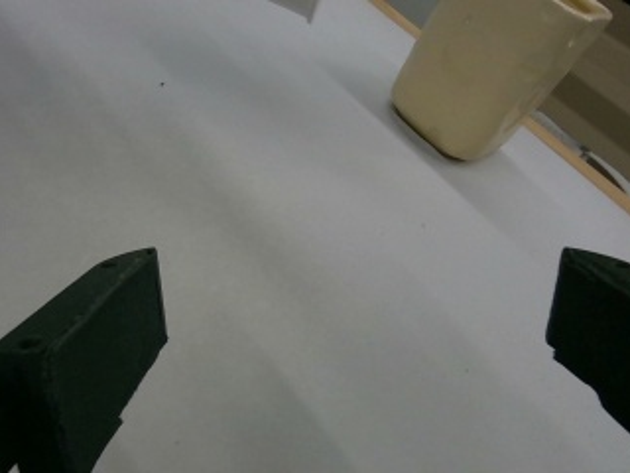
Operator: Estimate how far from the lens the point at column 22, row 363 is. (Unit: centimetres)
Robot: Approximately 5.7cm.
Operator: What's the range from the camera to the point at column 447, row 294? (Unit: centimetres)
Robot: I'd estimate 21.2cm.
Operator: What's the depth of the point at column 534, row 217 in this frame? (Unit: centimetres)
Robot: I'd say 29.1cm.
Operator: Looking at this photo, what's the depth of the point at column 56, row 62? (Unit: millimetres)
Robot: Somewhere near 218mm.
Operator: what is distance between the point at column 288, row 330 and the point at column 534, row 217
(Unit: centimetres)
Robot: I get 20.8cm.
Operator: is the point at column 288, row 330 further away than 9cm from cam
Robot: Yep.
